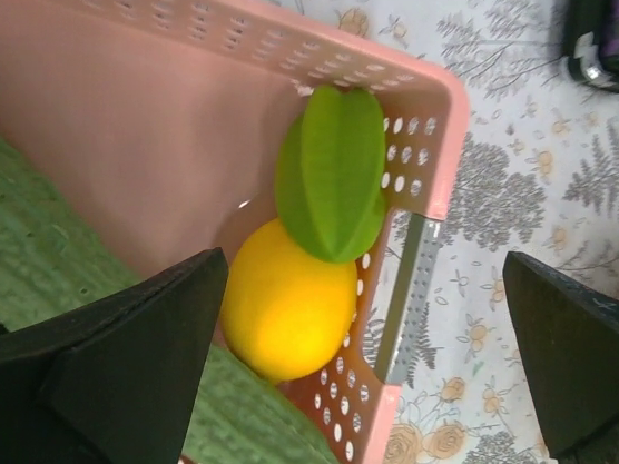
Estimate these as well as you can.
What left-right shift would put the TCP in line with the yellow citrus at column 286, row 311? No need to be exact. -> Left by 4 cm.
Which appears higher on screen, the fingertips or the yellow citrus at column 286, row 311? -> The fingertips.
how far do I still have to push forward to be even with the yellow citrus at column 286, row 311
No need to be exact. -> Around 2 cm.
